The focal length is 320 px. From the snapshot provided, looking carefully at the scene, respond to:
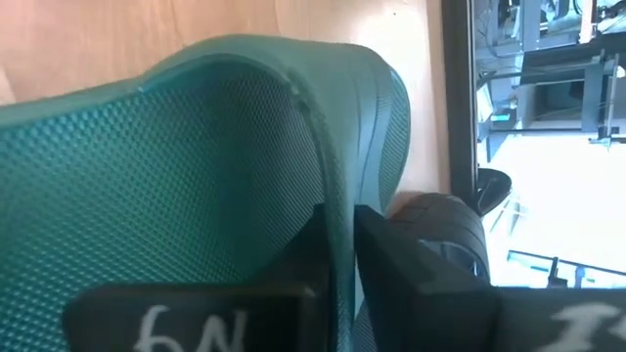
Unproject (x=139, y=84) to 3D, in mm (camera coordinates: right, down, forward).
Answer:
(-47, -25, 86)

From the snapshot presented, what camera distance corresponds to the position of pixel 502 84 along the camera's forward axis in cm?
279.0

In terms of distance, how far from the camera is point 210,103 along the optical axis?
0.319 feet

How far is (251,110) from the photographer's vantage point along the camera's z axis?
0.345 ft

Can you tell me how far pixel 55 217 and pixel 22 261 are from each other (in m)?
0.011

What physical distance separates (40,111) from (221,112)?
1.74 inches

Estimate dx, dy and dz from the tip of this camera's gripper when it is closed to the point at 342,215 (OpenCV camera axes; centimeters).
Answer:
(-0.2, -0.8, -2.5)

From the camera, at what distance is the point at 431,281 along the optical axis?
61 millimetres

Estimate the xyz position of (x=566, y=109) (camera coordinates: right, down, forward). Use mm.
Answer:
(2238, -597, 2766)

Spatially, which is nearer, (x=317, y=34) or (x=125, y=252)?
(x=125, y=252)

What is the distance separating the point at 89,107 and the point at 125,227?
32 millimetres

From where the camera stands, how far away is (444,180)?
0.979ft

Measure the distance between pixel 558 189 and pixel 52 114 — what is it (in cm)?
375.7

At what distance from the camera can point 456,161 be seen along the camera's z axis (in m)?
0.309

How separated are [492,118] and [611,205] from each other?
48.69 inches

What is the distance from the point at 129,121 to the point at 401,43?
18.9cm

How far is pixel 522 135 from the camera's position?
3037mm

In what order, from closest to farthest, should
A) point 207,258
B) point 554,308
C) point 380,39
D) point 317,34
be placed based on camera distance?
point 554,308 < point 207,258 < point 317,34 < point 380,39

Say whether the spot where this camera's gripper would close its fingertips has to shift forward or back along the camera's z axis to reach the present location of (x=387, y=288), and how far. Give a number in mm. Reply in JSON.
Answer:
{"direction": "back", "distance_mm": 36}

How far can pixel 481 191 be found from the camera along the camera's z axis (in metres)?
0.327

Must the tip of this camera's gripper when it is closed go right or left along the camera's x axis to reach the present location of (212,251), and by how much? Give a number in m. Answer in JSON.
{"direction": "left", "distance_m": 0.043}

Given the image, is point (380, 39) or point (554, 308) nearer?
point (554, 308)

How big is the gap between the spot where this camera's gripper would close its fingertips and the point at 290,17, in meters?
0.096

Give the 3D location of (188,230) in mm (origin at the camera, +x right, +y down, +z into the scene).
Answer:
(-38, 17, 99)

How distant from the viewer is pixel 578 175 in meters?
2.849

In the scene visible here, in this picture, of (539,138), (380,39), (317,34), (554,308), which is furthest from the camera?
(539,138)
